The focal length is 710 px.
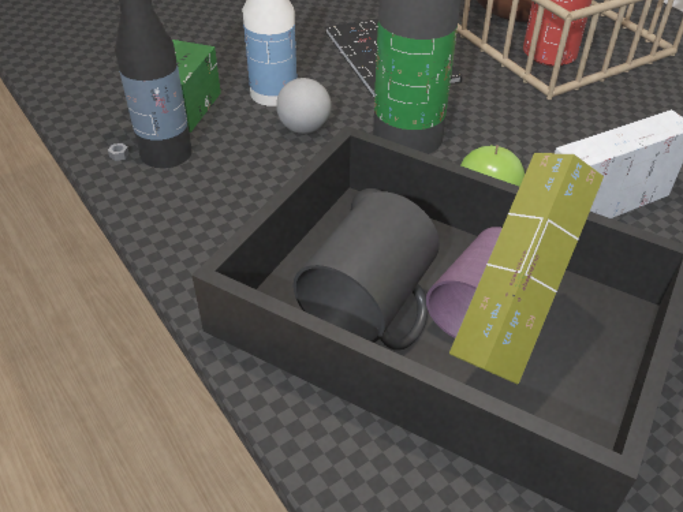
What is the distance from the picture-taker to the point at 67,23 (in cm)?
107.2

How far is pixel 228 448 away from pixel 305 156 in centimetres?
74.2

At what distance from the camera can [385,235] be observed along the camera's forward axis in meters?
0.601

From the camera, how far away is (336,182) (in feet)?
2.523

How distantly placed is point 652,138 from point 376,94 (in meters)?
0.312

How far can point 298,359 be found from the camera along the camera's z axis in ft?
1.989

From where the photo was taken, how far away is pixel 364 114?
91.7 cm

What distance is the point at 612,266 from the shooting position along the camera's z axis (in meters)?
0.682

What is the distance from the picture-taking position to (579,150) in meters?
0.705

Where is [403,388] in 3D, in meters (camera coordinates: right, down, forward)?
(0.049, 0.103, 0.551)

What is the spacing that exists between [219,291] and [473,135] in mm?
431

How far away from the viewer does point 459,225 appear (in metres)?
0.754

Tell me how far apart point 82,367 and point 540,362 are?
114.5 centimetres

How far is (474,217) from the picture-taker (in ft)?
2.414

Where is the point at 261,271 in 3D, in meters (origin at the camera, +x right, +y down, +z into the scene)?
(-0.076, 0.014, 0.690)

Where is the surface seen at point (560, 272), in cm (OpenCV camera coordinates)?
(17.7, 1.3, 56.0)
